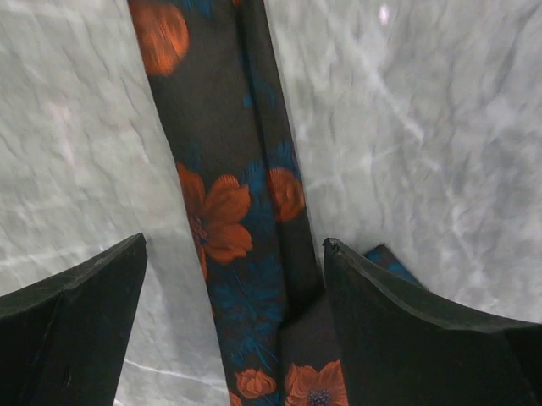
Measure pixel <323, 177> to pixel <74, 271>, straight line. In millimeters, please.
94

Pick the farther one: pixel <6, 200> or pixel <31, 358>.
pixel <6, 200>

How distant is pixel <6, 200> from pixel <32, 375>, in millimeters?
103

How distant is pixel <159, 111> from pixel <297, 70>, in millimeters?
50

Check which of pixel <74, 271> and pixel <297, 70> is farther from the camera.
pixel <297, 70>

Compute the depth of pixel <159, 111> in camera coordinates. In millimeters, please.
122

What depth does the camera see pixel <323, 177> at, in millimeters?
146

